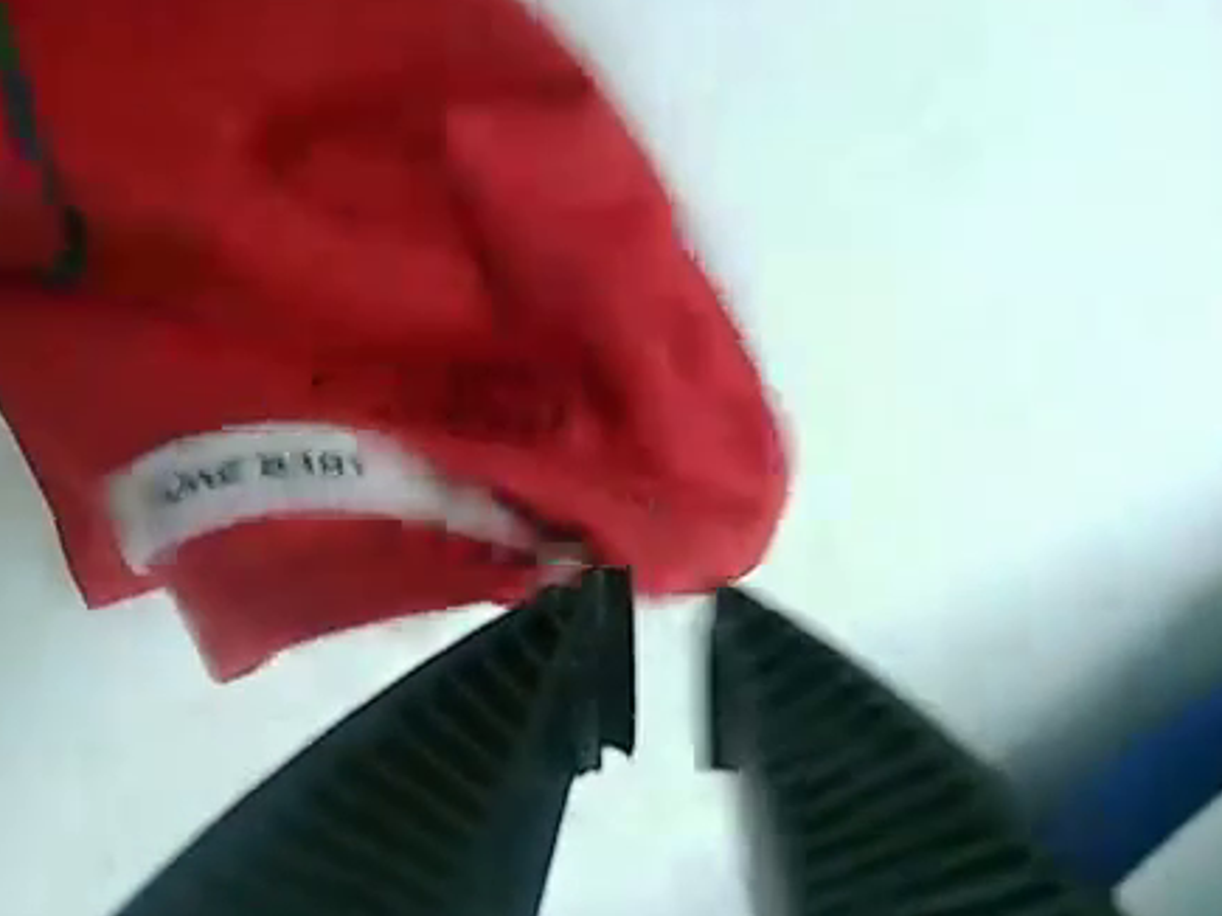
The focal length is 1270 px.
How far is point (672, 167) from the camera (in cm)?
23.0
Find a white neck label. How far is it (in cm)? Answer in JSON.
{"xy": [251, 481], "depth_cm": 21.9}
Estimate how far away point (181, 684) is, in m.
0.230
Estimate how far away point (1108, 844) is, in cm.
23.9
